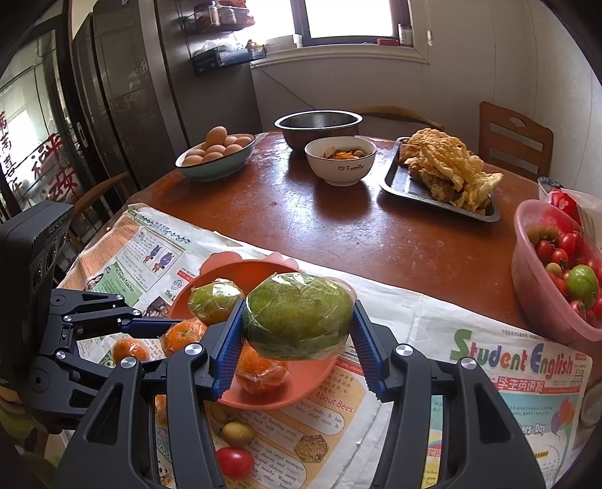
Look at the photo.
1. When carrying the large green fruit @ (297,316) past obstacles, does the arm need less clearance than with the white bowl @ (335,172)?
yes
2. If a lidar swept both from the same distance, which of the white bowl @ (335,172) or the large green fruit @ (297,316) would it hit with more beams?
the white bowl
